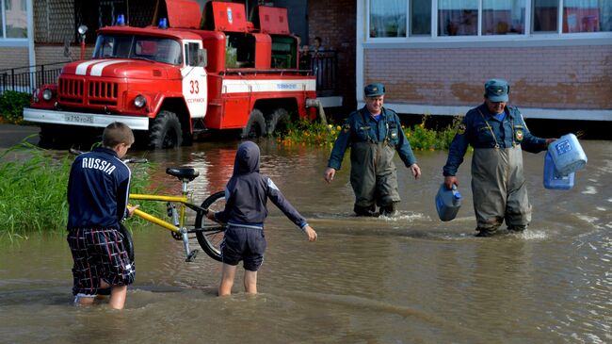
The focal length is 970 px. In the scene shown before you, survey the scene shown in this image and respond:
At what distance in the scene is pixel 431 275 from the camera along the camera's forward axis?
7586 millimetres

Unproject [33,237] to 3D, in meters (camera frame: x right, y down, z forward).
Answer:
(-2.52, 0.61, 8.94)

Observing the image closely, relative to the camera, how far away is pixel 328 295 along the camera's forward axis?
6926 mm

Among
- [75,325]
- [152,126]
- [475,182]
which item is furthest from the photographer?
[152,126]

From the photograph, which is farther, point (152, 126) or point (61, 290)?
point (152, 126)

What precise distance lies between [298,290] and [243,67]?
39.9ft

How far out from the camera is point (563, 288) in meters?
7.15

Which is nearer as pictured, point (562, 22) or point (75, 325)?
point (75, 325)

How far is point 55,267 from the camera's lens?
783cm

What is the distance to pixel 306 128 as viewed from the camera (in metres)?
19.4

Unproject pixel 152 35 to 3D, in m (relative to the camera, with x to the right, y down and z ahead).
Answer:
(-2.69, -2.39, 16.92)

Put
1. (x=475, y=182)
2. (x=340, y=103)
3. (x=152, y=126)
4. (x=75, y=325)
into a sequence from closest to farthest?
(x=75, y=325) < (x=475, y=182) < (x=152, y=126) < (x=340, y=103)

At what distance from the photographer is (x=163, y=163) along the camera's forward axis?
581 inches

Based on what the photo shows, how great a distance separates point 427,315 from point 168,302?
5.80ft

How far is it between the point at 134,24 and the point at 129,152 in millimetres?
10137

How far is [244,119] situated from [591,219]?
9316 millimetres

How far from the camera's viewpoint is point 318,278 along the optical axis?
24.6 feet

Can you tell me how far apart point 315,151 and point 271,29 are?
13.8 ft

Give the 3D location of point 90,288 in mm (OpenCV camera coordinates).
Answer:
(-1394, 756, 6273)

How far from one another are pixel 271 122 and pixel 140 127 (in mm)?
3924

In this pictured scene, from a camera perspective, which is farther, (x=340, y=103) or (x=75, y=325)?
(x=340, y=103)

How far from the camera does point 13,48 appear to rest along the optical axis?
27297mm

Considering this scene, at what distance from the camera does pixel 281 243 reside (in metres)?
8.88
